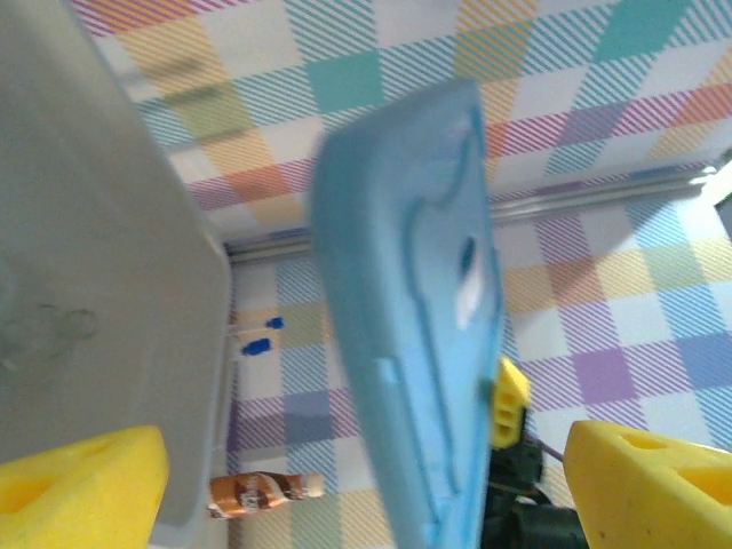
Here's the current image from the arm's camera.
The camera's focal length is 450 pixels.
<question>How far does pixel (154, 262) lie from the point of view of this shot?</question>
<answer>As far as I can tell, pixel (154, 262) is 363 millimeters from the camera.</answer>
<question>The lid at (412, 343) is how far from the camera?</question>
<answer>In camera coordinates, the lid at (412, 343) has a depth of 173 millimeters.</answer>
<question>I'm wondering how far pixel (154, 39) is from the lid at (412, 343).</question>
<answer>From the lid at (412, 343) to pixel (154, 39) it is 456 millimeters.</answer>
<question>Of pixel (158, 245) and pixel (543, 157), is the latter farther from the camera? Yes or no?</question>
<answer>Yes</answer>
